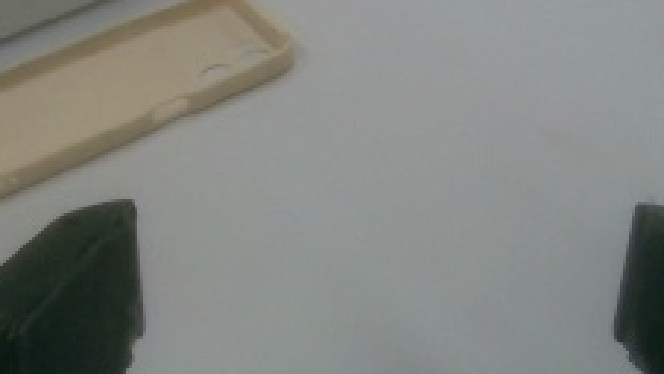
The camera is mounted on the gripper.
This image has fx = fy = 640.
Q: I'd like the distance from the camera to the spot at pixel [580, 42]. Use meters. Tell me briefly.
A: The depth of the spot at pixel [580, 42] is 0.304 m.
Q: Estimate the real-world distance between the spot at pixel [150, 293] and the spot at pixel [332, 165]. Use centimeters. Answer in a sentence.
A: A straight line from the spot at pixel [150, 293] to the spot at pixel [332, 165] would be 8.8 cm long.
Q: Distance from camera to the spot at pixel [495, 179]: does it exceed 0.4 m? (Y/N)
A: N
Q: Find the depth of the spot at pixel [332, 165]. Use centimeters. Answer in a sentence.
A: Seen from the camera, the spot at pixel [332, 165] lies at a depth of 26.1 cm.
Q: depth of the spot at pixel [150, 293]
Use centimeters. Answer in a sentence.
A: The spot at pixel [150, 293] appears at a camera distance of 22.4 cm.
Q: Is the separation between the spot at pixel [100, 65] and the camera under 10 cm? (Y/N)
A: N
